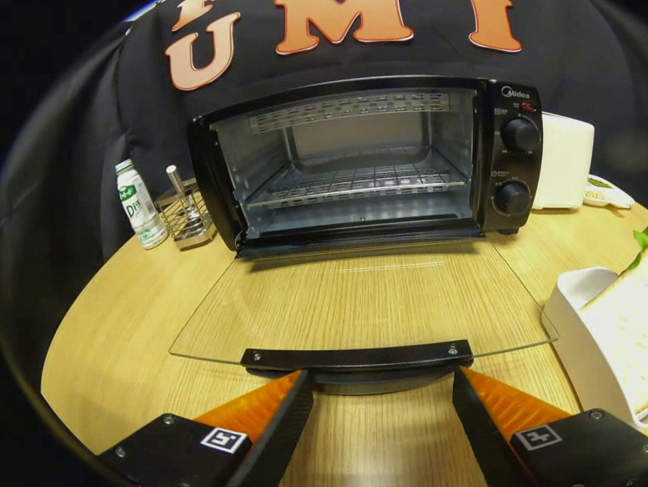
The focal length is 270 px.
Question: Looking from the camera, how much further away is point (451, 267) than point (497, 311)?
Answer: about 6cm

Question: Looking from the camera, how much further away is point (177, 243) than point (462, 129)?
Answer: about 17cm

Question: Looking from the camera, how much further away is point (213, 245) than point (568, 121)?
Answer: about 19cm

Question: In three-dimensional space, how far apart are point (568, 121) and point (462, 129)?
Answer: about 17cm

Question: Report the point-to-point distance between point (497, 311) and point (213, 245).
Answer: about 37cm

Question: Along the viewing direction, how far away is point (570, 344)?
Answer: about 11cm

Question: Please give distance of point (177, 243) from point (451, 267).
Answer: about 39cm

